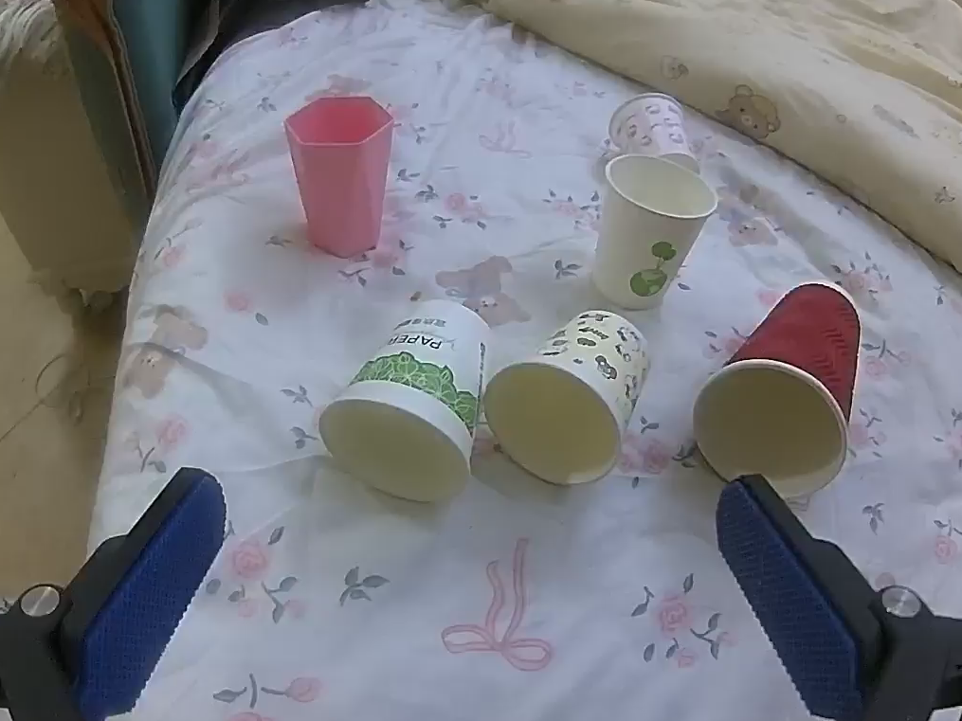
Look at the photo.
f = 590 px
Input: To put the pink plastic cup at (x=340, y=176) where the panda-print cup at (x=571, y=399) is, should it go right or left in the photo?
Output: right
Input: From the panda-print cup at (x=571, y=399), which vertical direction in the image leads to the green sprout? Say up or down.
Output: up
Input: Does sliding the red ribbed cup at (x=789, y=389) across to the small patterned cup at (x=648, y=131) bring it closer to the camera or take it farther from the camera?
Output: farther
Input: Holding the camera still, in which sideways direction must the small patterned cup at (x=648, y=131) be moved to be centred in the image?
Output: left
